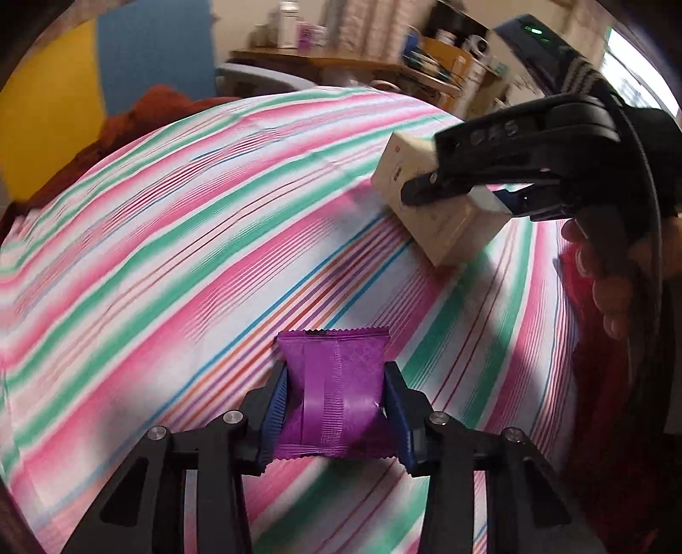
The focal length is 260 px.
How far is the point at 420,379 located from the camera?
136 mm

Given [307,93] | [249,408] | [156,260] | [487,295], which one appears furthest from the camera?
[307,93]

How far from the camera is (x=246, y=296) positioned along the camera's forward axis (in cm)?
14.7

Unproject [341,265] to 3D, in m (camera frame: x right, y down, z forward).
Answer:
(0.004, -0.021, 0.169)

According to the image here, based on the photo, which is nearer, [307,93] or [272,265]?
[272,265]

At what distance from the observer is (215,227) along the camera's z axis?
6.68 inches

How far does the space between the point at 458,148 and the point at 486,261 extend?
0.125m

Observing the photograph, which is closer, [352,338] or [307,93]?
[352,338]

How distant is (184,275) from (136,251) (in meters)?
0.053

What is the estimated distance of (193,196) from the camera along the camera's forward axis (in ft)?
0.600

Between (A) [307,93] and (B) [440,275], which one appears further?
(A) [307,93]

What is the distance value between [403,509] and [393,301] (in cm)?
12.1

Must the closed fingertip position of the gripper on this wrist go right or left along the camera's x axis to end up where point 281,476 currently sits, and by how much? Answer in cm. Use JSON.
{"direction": "left", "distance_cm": 2.5}

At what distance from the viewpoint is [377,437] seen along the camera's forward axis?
9.2 cm

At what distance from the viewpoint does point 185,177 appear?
0.194 metres

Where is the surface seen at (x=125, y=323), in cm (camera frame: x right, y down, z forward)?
(-12.8, 1.6, 12.2)

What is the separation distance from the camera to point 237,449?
0.205 ft

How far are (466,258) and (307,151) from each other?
0.185 m

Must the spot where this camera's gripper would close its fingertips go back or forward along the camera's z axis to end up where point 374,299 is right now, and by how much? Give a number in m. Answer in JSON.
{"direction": "forward", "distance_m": 0.028}

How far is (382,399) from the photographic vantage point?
3.94 inches

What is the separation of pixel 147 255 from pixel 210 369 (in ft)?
0.323

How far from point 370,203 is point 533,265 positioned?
17.6 cm

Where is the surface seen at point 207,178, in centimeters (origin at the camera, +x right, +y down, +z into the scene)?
(-11.3, -10.6, 19.6)

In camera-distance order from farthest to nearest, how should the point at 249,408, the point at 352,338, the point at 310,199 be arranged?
the point at 310,199, the point at 352,338, the point at 249,408

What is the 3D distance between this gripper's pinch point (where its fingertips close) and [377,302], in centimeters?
5.0

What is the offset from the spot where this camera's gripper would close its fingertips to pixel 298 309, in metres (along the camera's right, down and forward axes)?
(-0.021, -0.028, 0.017)

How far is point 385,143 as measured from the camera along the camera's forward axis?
27.9 cm
